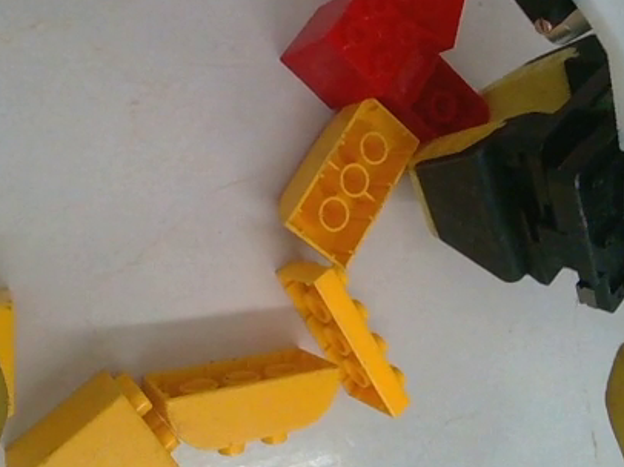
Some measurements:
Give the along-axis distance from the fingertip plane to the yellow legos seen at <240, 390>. 74 mm
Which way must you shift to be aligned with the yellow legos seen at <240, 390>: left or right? left
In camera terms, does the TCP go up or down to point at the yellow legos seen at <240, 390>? down
